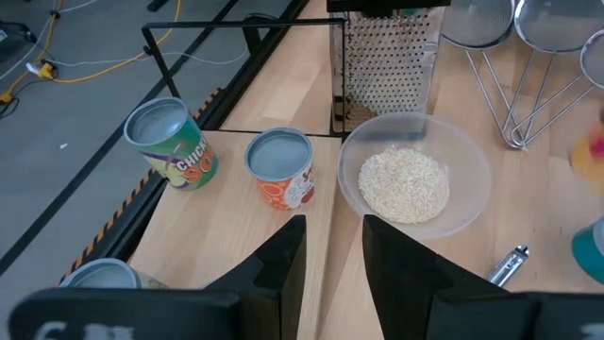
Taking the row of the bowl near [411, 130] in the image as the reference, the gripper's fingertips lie below it.
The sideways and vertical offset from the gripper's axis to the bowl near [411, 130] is 122 mm right and 25 mm down.
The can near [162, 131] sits 257 mm from the gripper's fingertips.
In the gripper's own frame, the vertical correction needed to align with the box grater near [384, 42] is 74 mm up.
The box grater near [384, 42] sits 256 mm from the gripper's fingertips.
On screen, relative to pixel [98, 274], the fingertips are higher.
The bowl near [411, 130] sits 303 mm from the gripper's fingertips.
